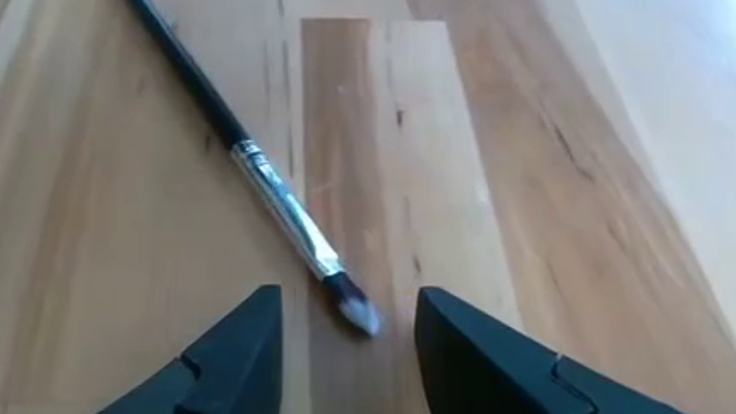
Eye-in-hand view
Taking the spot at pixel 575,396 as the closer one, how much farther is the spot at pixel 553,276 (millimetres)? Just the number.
57

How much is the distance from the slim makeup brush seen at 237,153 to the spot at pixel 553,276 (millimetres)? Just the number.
75

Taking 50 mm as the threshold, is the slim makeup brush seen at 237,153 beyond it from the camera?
Yep

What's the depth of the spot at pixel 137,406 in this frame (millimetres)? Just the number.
58

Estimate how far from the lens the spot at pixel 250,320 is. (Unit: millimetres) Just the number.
84

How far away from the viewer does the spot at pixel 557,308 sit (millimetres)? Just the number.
121

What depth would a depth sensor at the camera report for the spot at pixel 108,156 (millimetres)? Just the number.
121

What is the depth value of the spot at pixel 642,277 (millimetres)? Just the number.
127

